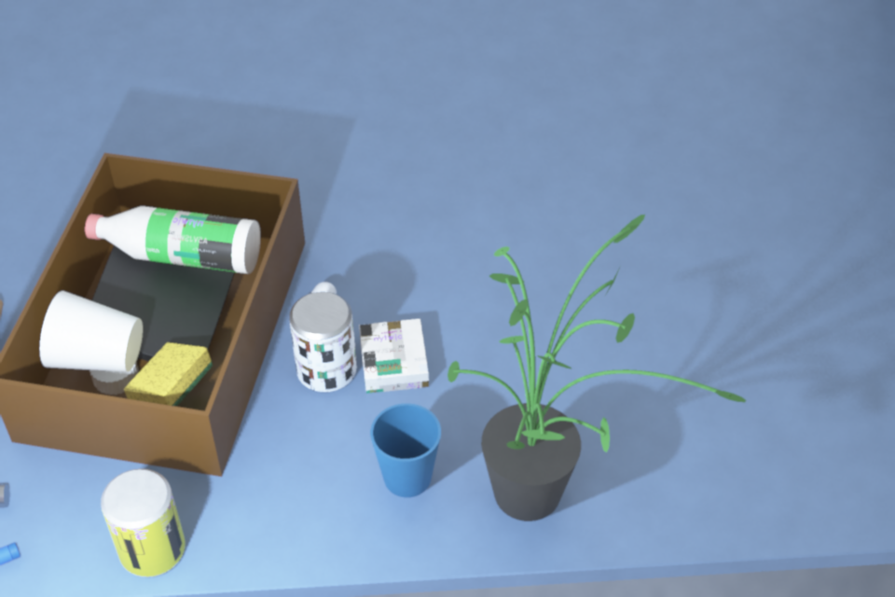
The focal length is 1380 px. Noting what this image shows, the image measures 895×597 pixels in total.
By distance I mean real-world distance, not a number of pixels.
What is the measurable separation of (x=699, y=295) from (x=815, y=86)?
46.9 centimetres

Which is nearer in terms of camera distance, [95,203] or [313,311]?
[313,311]

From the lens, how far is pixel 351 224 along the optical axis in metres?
1.880

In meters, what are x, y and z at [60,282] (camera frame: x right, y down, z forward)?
(-0.477, -0.020, 1.704)

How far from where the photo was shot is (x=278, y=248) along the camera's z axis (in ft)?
5.637

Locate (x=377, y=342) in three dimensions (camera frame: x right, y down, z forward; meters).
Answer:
(-0.087, 0.055, 1.706)

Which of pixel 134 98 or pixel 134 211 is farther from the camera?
pixel 134 98

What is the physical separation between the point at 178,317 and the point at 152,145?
0.377m

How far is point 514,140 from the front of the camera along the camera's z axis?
1.989 m

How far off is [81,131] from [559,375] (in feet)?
2.635

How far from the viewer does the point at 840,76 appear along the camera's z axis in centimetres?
207.9

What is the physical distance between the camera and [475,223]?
74.04 inches

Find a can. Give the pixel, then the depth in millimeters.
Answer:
(323,341), 1615 millimeters

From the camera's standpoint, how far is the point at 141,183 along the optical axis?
1821 mm

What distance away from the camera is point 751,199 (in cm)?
191.0

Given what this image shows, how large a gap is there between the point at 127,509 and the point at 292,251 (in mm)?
460

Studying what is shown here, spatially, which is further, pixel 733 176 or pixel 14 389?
pixel 733 176

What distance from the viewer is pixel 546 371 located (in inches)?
55.61

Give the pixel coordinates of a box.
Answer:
(393, 355)
